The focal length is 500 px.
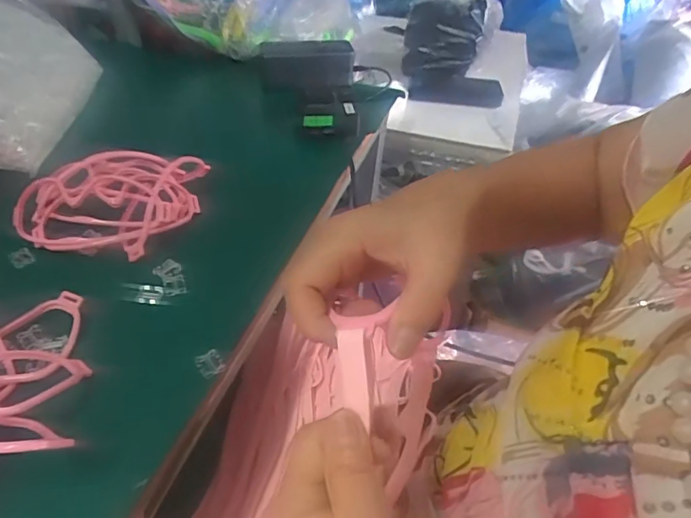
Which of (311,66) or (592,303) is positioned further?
(311,66)

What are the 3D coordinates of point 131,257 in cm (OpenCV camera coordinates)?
(-18.4, -0.1, 41.4)

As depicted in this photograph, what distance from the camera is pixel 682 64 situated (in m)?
2.23

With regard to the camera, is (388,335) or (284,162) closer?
(388,335)

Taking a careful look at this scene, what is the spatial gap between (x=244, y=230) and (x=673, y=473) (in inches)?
17.64

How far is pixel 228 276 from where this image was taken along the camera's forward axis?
0.55 m

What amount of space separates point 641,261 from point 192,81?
2.150ft

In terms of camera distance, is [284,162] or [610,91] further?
[610,91]

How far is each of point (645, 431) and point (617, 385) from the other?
32 millimetres

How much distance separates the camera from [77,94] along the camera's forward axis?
0.62 m

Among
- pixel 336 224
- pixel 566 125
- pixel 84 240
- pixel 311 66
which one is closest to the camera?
pixel 336 224

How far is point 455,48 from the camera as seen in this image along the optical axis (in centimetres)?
91.4

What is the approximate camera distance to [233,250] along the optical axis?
1.812 feet

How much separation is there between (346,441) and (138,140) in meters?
0.60

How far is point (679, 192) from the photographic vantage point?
256 mm

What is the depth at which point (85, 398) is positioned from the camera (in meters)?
0.31

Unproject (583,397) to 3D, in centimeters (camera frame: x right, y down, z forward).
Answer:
(11.5, 6.7, 25.3)

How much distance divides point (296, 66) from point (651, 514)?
0.62 meters

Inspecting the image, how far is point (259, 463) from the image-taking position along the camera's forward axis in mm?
450

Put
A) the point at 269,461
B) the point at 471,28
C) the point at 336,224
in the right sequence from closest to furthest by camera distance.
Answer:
1. the point at 336,224
2. the point at 269,461
3. the point at 471,28

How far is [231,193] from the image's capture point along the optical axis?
1.779 ft

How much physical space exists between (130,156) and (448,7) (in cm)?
68.7

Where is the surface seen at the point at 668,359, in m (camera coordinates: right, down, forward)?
(0.130, 0.041, 0.214)
